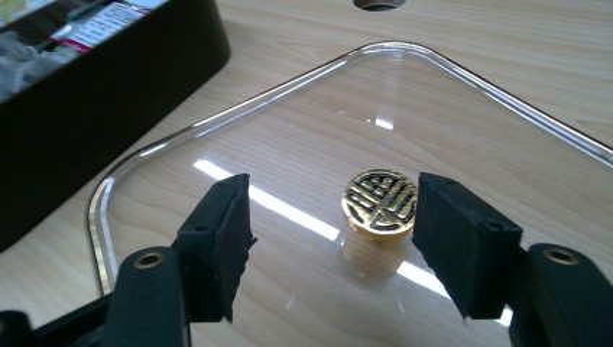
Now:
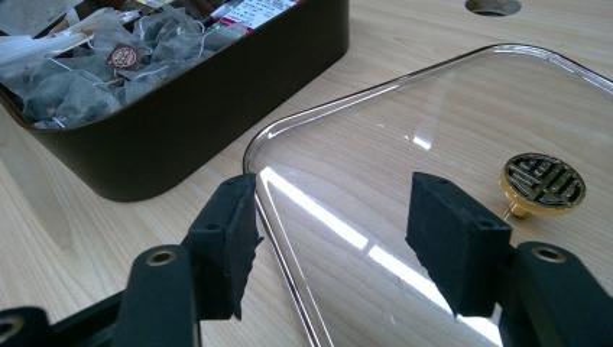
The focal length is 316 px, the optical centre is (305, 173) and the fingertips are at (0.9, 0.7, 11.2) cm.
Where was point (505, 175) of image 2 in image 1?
[345, 198]
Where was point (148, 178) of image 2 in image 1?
out of view
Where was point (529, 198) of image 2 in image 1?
[365, 223]
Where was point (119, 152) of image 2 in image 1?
out of view
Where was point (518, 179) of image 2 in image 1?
[355, 202]
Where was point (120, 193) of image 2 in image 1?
out of view
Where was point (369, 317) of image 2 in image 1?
out of view
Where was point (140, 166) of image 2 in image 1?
out of view
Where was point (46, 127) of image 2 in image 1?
out of view
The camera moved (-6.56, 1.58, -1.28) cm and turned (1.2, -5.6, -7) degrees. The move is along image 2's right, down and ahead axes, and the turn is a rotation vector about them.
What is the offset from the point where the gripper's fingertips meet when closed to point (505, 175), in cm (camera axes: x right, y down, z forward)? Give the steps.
Same point in image 1: (345, 198)
Lens distortion: small
With the camera's turn undone = (345, 198) rotated by (-1.2, 5.6, 7) degrees = (373, 212)
Parallax in x = 373 - 505 = -132 px
Pixels from centre = 373 - 305 = 68 px
Depth = (focal length * move right - pixels from centre * move ahead) / parallax = (316 * (-6.56) - 68 * (-1.28)) / (-132) = (-2072.96 - (-87.04)) / (-132) = -1985.92 / (-132) = 15.0 cm
Right of the camera = (x - centre x) * depth / focal length = (505 - 305) * 15.0 / 316 = 9.5 cm
Down from the camera = (y - centre y) * depth / focal length = (175 - 173) * 15.0 / 316 = 0.1 cm
From the fingertips = (right, down, depth) - fingertips = (9.5, 0.1, 15.0) - (0.9, 0.7, 11.2) = (8.6, -0.6, 3.8) cm
Would closing now pinch that exact spot? no
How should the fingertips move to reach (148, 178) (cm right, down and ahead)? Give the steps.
Same point in image 1: out of view, so can't triangulate
Depth by eye ≈ 18.7 cm
Right of the camera = (x - centre x) * depth / focal length = (148 - 305) * 18.7 / 316 = -9.3 cm
Down from the camera = (y - centre y) * depth / focal length = (178 - 173) * 18.7 / 316 = 0.3 cm
From the fingertips = (right, down, depth) - fingertips = (-9.3, 0.3, 18.7) - (0.9, 0.7, 11.2) = (-10.2, -0.4, 7.5) cm
Would closing now pinch that exact spot? no
